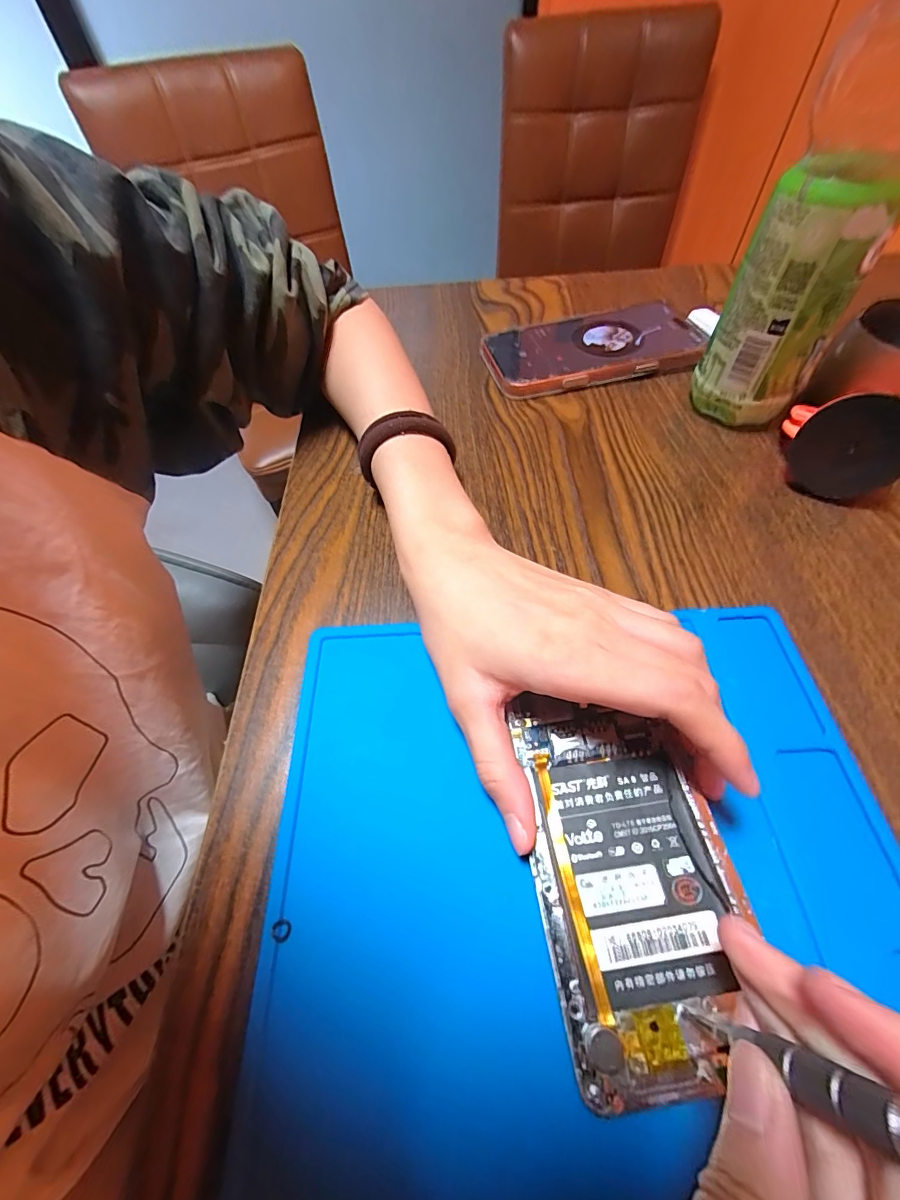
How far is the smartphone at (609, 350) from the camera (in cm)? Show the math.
Edges: (488, 369), (703, 331)
True span parallel to the image plane: about 17.1 cm
Span in the image = sqrt((703 - 488)^2 + (369 - 331)^2) = 218 px
Focal length: about 440 px
Distance from the camera = focal length * true span / span in the image = 440 * 17.1 / 218 = 34.5 cm
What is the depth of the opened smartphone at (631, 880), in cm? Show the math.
Edges: (602, 710), (687, 1101)
True span parallel to the image plane: about 14.4 cm
Span in the image = sqrt((687 - 602)^2 + (1101 - 710)^2) = 400 px
Distance from the camera = focal length * true span / span in the image = 440 * 14.4 / 400 = 15.8 cm
